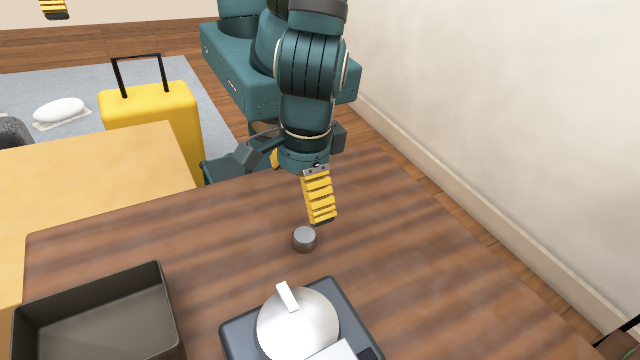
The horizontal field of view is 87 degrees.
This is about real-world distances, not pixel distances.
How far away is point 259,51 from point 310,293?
20.73 inches

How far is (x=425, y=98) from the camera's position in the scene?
191.2 centimetres

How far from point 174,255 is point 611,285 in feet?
5.308

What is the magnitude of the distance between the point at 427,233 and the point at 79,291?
54.1 cm

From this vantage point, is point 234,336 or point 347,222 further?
point 347,222

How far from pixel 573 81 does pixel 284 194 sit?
1.239 meters

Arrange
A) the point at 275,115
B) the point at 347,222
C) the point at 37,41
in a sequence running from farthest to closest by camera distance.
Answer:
the point at 37,41
the point at 275,115
the point at 347,222

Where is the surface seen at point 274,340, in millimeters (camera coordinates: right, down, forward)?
(-48, 170, 359)

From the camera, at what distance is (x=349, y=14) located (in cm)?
230.1

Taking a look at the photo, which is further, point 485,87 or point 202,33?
point 485,87

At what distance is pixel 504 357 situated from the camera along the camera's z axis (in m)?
0.471

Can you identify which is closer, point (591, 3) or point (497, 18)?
point (591, 3)

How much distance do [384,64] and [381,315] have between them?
1903 millimetres

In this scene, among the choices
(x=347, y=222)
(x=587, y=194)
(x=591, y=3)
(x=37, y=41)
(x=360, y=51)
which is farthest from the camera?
(x=37, y=41)

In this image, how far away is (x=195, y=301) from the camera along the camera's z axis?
0.486 meters

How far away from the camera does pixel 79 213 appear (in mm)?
825

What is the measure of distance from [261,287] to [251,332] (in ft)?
0.410

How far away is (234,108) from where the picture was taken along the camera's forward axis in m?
2.359

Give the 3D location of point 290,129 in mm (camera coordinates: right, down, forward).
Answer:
(-35, -60, 402)

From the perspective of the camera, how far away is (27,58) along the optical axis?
2.586m

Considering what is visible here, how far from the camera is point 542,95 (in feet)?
4.486

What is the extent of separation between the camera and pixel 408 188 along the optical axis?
71.2 centimetres

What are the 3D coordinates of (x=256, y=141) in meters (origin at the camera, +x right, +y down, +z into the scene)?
(-0.189, -0.114, 1.008)
